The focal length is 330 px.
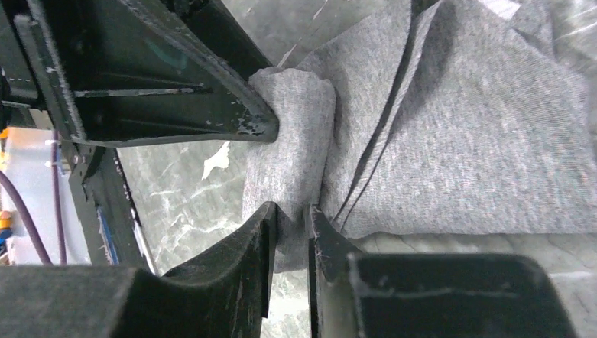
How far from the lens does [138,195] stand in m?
0.307

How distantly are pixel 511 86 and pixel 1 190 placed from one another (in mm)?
1037

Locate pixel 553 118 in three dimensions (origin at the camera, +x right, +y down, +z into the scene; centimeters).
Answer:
(8.0, -1.6, 10.2)

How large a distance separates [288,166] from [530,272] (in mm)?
116

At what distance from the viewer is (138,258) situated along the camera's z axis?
0.305 meters

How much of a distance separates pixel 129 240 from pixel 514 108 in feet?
1.068

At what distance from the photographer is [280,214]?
14.7cm

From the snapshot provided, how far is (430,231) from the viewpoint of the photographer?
0.126m

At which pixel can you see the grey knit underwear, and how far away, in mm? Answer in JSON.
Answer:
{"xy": [472, 139], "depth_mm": 121}

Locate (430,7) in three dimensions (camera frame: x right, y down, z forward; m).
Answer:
(0.051, -0.062, 0.125)

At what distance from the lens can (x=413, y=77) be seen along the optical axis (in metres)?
0.137

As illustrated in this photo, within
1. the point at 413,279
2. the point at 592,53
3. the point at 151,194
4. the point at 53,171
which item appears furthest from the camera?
the point at 53,171

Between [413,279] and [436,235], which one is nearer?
[413,279]

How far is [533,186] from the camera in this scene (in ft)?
0.346

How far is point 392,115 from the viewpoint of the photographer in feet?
0.448

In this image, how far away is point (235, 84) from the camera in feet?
0.443

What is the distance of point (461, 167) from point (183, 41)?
11.2 cm

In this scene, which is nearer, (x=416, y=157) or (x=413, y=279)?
(x=413, y=279)
